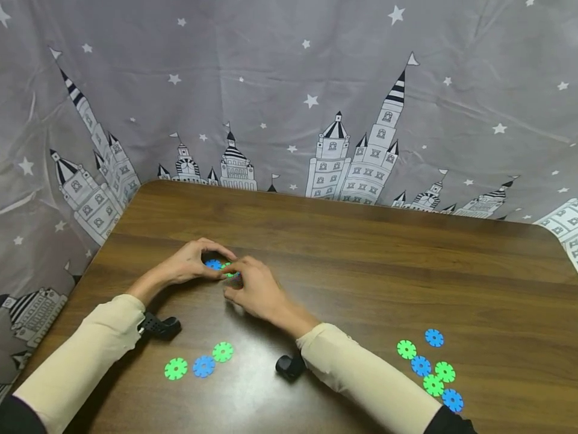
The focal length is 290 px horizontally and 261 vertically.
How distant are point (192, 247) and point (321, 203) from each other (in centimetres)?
33.2

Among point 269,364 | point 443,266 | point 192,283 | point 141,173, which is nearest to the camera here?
point 269,364

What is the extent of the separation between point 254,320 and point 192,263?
0.494 feet

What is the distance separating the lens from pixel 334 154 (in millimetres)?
609

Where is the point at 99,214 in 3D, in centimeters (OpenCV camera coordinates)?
(-34.8, -0.5, 54.6)

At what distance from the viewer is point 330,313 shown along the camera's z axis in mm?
518

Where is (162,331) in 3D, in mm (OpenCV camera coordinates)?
(-189, 190, 442)

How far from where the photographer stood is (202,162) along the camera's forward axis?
2.173 ft

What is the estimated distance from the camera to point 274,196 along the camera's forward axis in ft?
2.303

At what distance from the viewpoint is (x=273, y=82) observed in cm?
49.8

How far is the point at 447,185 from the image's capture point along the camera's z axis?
0.614 metres

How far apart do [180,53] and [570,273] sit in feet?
2.962

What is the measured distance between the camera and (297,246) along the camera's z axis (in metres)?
0.607

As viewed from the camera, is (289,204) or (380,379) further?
(289,204)

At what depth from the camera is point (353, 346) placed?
14.56 inches

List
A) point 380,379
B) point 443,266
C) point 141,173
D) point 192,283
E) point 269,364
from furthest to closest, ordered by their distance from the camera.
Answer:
1. point 141,173
2. point 443,266
3. point 192,283
4. point 269,364
5. point 380,379

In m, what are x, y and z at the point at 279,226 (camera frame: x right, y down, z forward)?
(-0.020, 0.023, 0.637)

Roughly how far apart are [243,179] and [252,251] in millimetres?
197

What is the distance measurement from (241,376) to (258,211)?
35.5 cm

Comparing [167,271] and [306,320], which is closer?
[306,320]

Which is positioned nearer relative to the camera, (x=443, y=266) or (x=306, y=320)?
(x=306, y=320)

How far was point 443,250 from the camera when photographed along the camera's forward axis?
627 millimetres

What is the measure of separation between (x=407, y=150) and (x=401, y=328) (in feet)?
1.237
